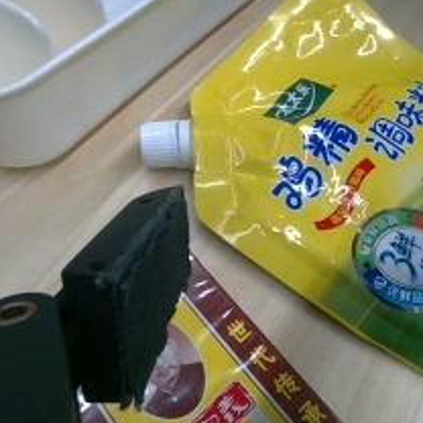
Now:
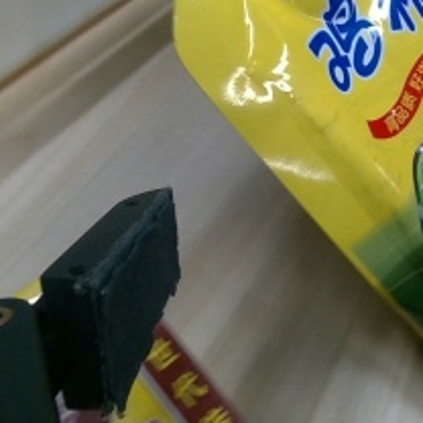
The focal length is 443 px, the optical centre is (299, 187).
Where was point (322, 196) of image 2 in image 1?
moved
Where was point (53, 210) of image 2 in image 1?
hidden
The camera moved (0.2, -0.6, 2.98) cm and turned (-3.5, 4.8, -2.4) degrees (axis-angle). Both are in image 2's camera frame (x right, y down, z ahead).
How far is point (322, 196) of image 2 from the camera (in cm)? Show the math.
Same point in image 1: it moved, so can't triangulate
Estimated depth ≈ 10.8 cm
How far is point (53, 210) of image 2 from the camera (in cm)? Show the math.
Same point in image 1: hidden, so can't triangulate
Estimated depth ≈ 14.7 cm
